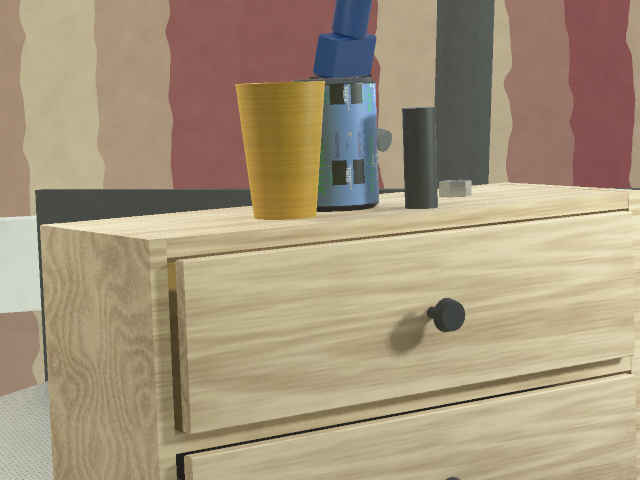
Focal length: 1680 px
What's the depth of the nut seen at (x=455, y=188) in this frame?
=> 1.50 m or so.
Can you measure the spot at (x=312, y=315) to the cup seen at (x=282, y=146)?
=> Approximately 0.14 m.
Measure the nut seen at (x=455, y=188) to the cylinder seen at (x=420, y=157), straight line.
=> Around 0.12 m, point to point.
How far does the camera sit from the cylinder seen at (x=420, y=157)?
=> Looks like 1.39 m.
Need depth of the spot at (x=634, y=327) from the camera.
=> About 1.50 m.
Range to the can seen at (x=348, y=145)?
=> Maybe 1.39 m.
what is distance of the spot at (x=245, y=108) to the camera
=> That's 1.33 m.
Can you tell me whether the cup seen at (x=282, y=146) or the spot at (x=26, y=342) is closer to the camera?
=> The cup seen at (x=282, y=146), it seems.
